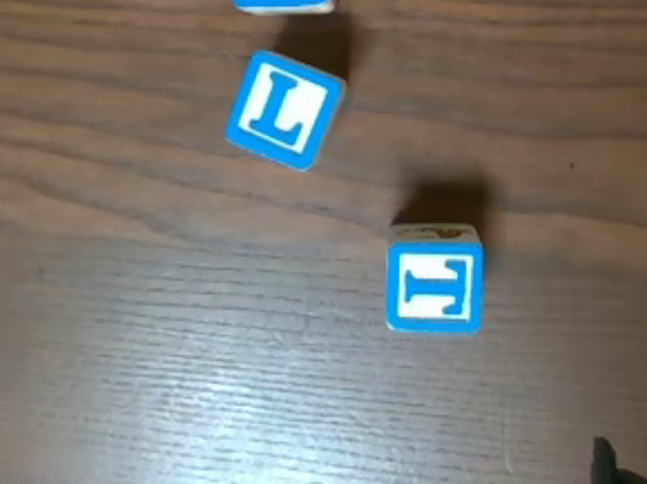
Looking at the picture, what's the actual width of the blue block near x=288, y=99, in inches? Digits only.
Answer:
1.2
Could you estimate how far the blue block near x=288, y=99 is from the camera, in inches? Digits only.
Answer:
9.0
